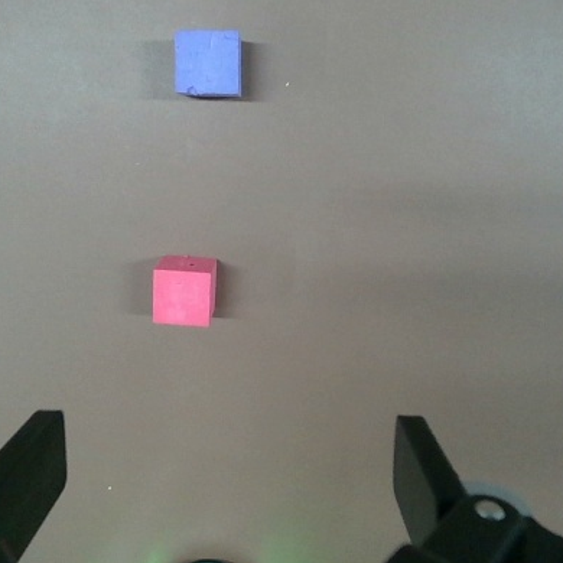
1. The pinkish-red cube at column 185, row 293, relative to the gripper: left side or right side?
Left
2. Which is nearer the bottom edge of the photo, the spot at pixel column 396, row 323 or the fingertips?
The fingertips
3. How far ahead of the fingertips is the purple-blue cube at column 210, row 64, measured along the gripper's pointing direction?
38.9 cm
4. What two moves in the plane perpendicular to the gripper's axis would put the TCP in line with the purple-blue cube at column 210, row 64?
Left 4.4 cm / up 19.3 cm
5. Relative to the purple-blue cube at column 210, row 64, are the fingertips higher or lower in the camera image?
Lower
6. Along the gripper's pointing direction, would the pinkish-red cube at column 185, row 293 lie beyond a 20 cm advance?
Yes
